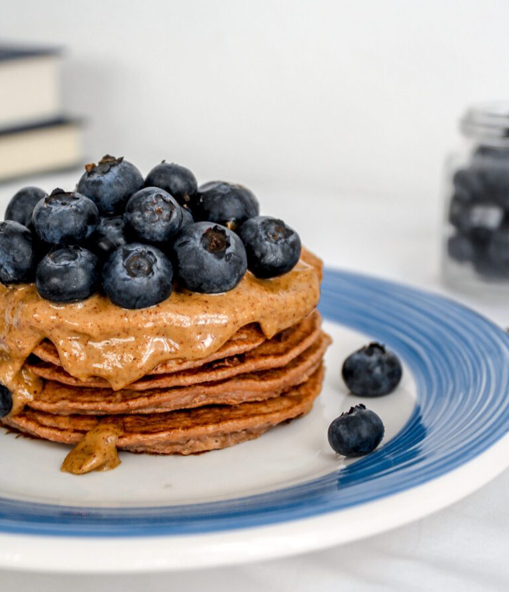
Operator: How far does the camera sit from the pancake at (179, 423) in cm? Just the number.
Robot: 34.8
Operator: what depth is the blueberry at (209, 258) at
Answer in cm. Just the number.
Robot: 33.6
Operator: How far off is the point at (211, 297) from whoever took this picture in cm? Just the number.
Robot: 34.4
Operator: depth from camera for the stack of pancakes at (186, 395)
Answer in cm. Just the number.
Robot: 34.6
